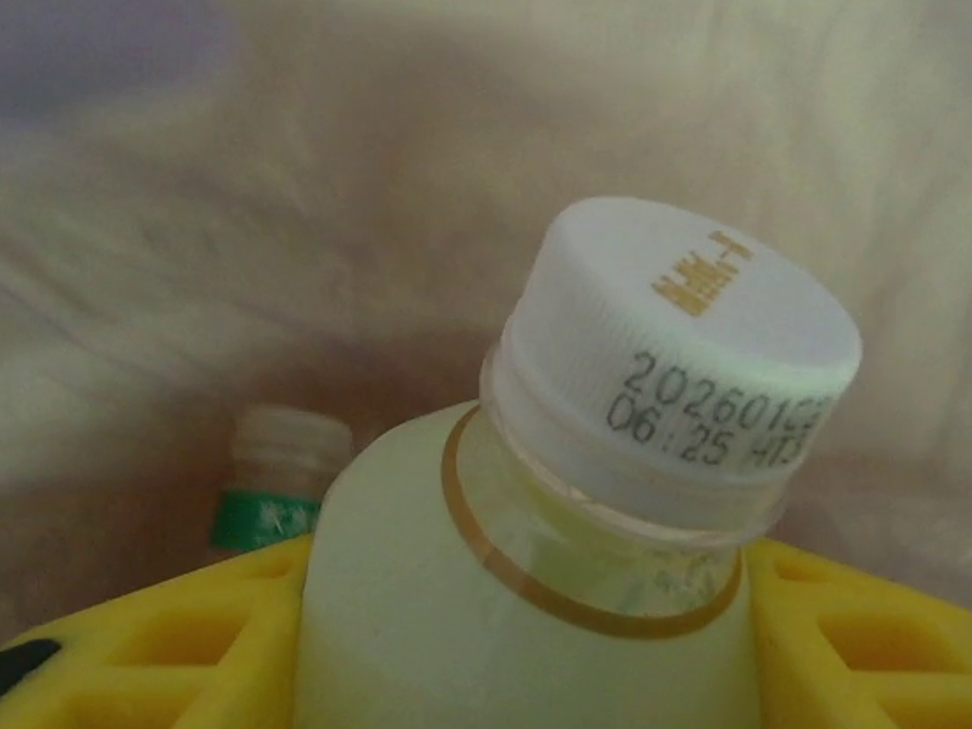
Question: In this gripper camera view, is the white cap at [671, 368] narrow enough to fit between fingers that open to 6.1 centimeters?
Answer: yes

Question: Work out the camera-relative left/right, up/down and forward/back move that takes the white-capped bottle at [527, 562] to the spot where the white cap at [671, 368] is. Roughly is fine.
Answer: right: 1 centimeter; up: 2 centimeters; back: 1 centimeter

